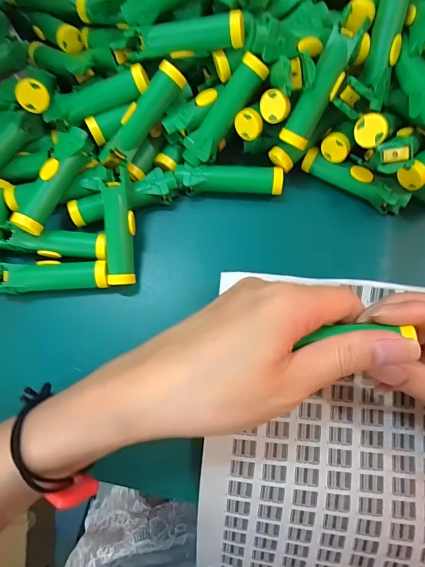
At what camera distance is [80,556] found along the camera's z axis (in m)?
0.38

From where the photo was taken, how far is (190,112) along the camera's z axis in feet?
0.87

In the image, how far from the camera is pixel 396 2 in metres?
0.24

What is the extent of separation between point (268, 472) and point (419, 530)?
97mm

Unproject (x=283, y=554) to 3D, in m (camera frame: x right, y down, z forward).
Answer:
(0.046, 0.176, 0.237)

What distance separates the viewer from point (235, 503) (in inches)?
9.08

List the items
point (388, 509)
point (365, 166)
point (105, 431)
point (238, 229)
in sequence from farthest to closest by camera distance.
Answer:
point (238, 229)
point (365, 166)
point (388, 509)
point (105, 431)

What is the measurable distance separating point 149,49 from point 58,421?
0.24m

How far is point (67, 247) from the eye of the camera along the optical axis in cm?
26.9

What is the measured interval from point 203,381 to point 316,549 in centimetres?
16.6

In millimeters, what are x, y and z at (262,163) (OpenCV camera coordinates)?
(40, -97, 294)

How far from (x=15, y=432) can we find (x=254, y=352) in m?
0.11

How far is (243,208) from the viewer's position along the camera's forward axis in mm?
299

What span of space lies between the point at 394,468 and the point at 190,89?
29.5 cm

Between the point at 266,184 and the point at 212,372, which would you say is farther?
the point at 266,184

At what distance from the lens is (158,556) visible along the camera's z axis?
0.34m

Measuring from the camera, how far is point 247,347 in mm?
154

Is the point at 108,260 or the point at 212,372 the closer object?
the point at 212,372

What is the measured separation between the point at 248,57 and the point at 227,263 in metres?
0.15

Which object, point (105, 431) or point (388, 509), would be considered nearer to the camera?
point (105, 431)

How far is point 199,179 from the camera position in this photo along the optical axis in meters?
0.27

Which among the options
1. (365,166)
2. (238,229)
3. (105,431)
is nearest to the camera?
(105,431)

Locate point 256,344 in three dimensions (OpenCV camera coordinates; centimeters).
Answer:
(1.9, 2.6, 15.4)
